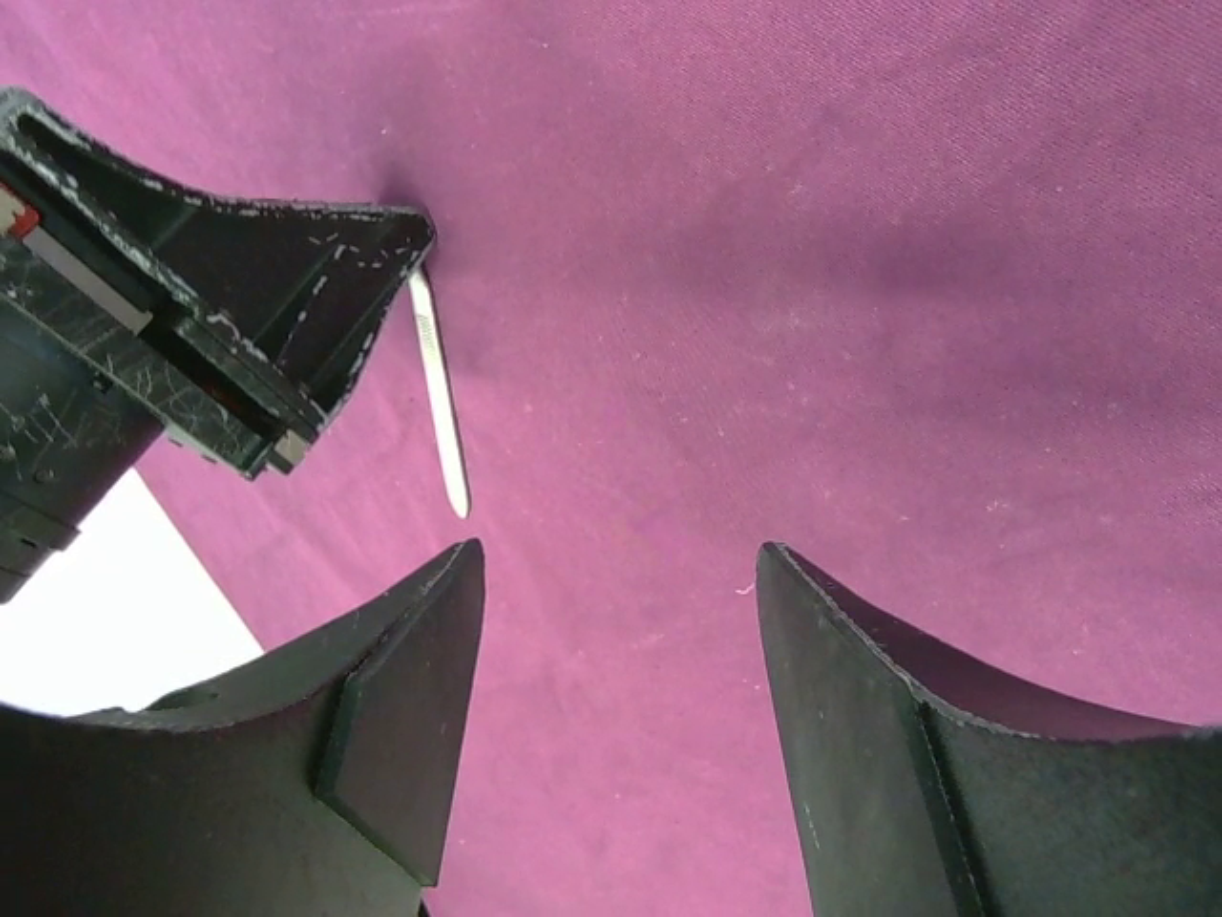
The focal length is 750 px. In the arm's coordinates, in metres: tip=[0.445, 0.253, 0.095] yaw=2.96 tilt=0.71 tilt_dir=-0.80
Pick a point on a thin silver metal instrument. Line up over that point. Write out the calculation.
Thin silver metal instrument: at (417, 285)
Where the gripper would land: (783, 427)
Offset right in the picture ≈ -0.137 m
Offset up in the picture ≈ 0.021 m
Picture right, in the arm's axes = (cos(yaw), sin(yaw)) = (cos(2.96), sin(2.96)) = (-0.984, 0.181)
Picture up, in the arm's axes = (-sin(yaw), cos(yaw)) = (-0.181, -0.984)
Move = offset right · picture right + offset up · picture up = -0.137 · (-0.984, 0.181) + 0.021 · (-0.181, -0.984) = (0.131, -0.045) m
Goal = tip + move = (0.445, 0.253) + (0.131, -0.045) = (0.576, 0.208) m
Length of the move = √(0.131² + (-0.045)²) = 0.139 m
Lined up before the move (within 0.02 m)? 0.139 ≥ 0.02, so no
